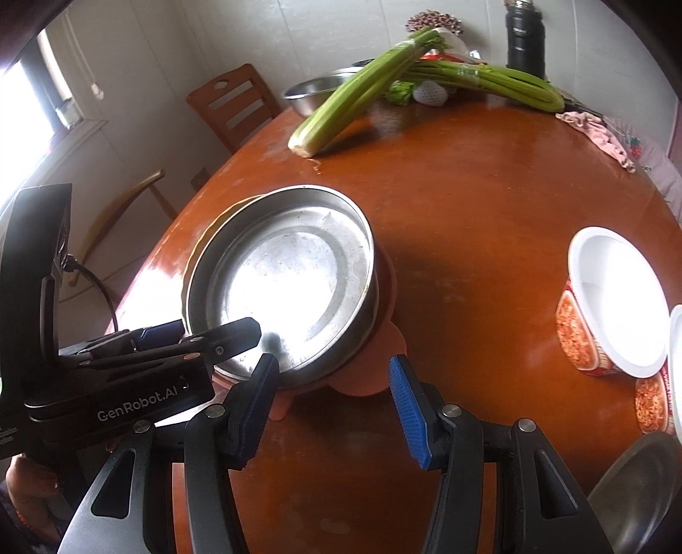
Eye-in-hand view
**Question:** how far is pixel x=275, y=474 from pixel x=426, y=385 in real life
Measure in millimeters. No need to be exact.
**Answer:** 115mm

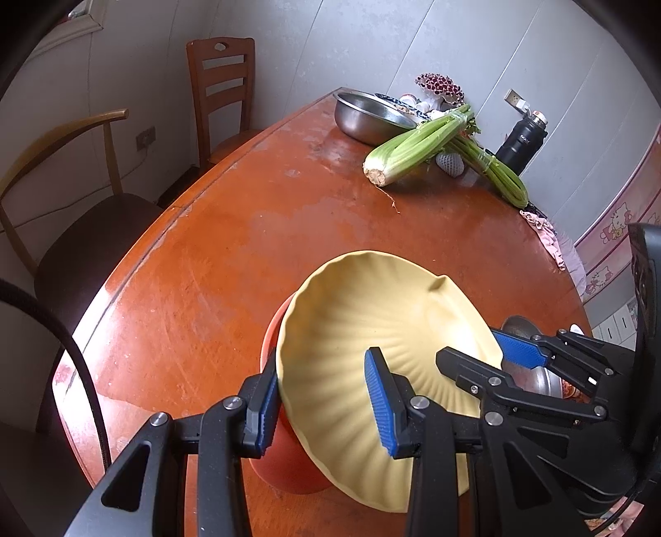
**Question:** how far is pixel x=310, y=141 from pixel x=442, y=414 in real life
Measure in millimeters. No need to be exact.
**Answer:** 382mm

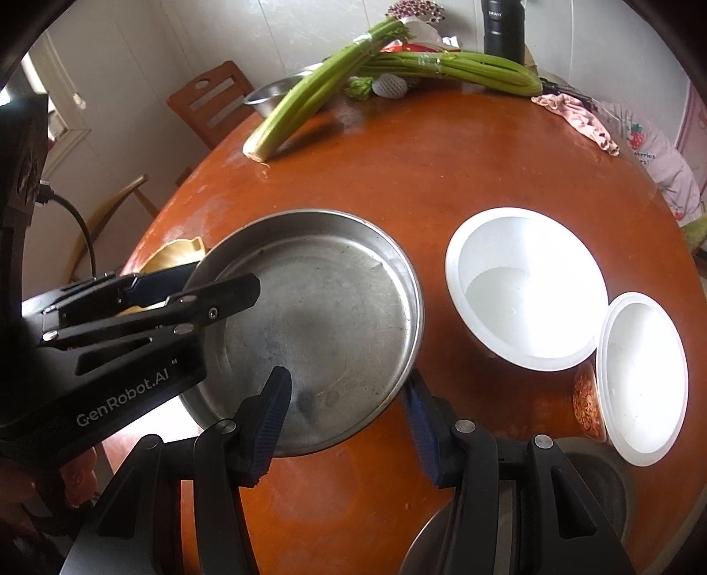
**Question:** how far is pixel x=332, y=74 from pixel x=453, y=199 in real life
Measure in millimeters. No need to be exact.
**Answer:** 286mm

